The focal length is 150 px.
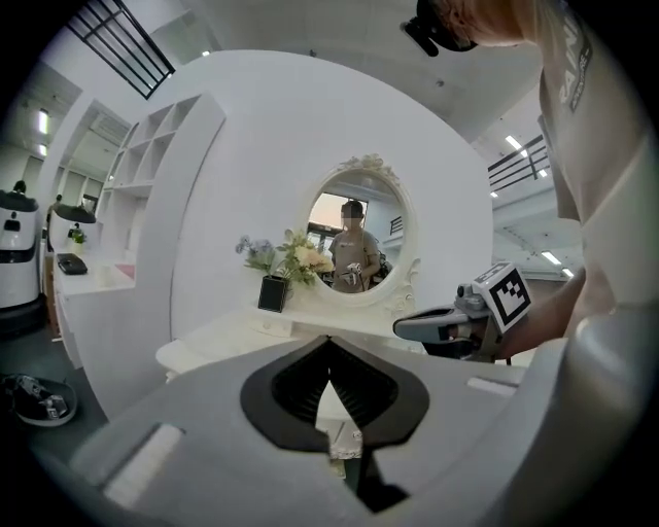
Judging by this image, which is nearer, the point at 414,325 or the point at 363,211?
the point at 414,325

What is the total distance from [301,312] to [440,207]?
0.880m

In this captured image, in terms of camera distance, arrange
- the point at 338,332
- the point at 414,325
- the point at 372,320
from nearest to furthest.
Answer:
the point at 414,325 → the point at 338,332 → the point at 372,320

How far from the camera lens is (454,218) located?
713 mm

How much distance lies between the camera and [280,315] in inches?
21.05

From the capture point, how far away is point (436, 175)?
0.722 meters

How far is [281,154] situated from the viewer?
0.720m

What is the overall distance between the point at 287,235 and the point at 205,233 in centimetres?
50.0

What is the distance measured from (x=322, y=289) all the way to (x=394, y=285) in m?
0.329

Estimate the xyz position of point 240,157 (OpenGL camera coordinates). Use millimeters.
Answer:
(-513, 595, -722)

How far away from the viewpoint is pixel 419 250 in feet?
2.286

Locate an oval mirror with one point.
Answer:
(355, 242)

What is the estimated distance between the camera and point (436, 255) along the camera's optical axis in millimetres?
698

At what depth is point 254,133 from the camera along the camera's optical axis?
72.9cm

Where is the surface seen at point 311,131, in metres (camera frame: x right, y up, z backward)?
(-0.104, 0.740, -0.726)

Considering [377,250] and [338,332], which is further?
[377,250]

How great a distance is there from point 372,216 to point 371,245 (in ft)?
0.488

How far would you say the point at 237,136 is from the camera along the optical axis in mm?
729
